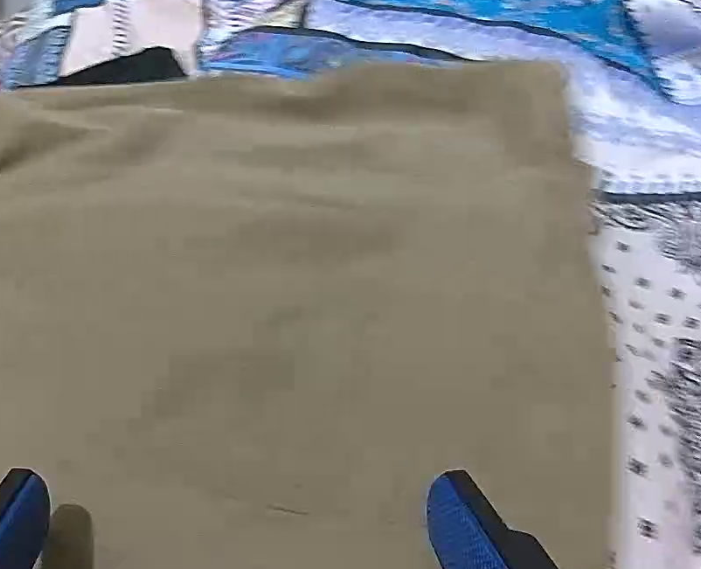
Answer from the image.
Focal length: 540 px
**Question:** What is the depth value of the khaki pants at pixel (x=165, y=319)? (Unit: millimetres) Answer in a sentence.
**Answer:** The depth of the khaki pants at pixel (x=165, y=319) is 146 mm.

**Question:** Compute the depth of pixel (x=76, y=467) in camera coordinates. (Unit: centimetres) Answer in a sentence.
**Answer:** From the viewpoint of this photo, pixel (x=76, y=467) is 11.6 cm away.

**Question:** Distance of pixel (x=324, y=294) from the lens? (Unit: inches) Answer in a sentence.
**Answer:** The z-distance from the camera to pixel (x=324, y=294) is 6.2 in.

